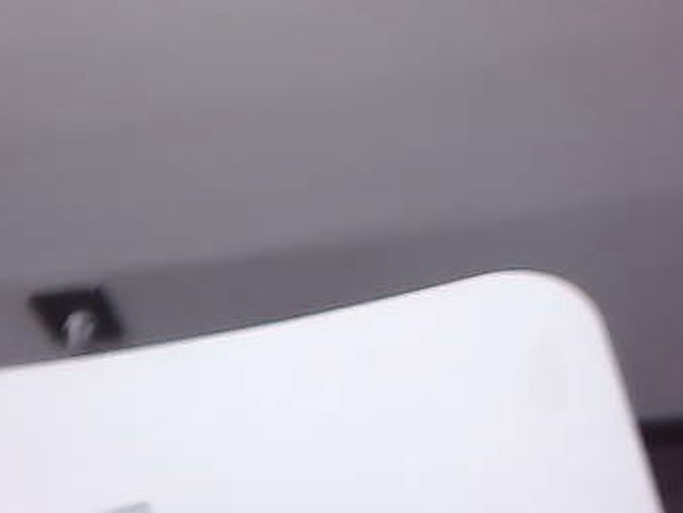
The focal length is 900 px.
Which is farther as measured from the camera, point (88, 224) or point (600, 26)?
point (88, 224)

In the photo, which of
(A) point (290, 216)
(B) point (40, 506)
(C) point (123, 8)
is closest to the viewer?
(B) point (40, 506)

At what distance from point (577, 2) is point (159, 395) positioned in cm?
47.5

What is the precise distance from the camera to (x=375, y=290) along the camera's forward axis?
39.20 inches

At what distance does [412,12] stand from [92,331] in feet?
1.767

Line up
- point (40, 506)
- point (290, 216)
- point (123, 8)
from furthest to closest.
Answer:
point (290, 216) > point (123, 8) > point (40, 506)

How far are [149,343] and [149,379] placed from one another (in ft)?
1.821

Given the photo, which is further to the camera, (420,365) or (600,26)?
(600,26)

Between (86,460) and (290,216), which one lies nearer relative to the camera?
(86,460)

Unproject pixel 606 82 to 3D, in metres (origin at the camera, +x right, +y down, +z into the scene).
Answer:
(0.236, -0.155, 0.802)

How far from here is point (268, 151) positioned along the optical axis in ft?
2.827

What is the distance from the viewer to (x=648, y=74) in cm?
79.4

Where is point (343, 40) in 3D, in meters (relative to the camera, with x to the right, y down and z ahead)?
(0.002, -0.188, 0.772)

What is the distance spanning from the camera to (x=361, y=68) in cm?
79.2

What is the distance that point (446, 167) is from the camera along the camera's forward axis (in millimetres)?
873

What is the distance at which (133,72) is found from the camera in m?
0.796

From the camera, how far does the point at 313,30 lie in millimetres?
766

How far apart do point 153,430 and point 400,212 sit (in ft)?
1.538

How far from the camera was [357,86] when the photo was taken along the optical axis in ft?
2.644

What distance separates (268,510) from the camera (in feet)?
1.486

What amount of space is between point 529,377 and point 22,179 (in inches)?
23.61

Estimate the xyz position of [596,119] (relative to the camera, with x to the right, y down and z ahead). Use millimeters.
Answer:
(235, -126, 831)

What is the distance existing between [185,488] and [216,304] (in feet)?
1.814
